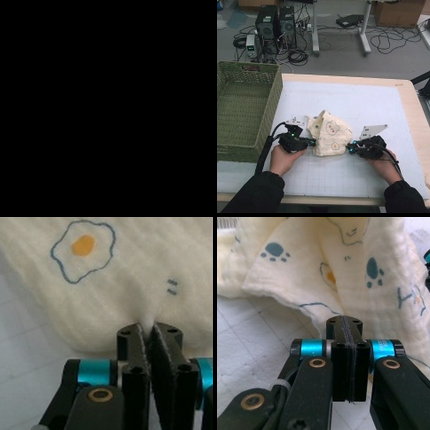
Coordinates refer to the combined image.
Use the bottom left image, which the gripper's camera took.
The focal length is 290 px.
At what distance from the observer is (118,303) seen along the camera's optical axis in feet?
0.374

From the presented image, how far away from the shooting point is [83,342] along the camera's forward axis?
0.111 metres

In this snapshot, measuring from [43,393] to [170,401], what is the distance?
6.1 cm

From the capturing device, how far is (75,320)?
0.115m

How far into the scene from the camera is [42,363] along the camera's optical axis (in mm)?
125

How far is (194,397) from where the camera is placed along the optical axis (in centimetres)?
7.4

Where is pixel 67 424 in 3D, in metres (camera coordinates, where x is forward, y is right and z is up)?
(0.059, -0.008, -0.021)

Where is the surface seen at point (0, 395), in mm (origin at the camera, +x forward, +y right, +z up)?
(118, -43, -29)

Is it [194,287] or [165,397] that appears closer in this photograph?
[165,397]

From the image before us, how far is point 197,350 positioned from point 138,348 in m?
0.035

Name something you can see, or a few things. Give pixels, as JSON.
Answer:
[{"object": "cloth", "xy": [181, 251]}]

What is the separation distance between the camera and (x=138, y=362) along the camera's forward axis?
0.079m

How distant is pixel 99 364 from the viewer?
0.086 metres

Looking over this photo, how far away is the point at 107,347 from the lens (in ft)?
0.361

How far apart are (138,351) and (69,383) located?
0.022 m

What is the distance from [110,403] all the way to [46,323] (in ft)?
0.257

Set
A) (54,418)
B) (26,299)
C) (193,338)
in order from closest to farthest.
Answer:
(54,418)
(193,338)
(26,299)

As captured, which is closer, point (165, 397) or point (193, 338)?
point (165, 397)
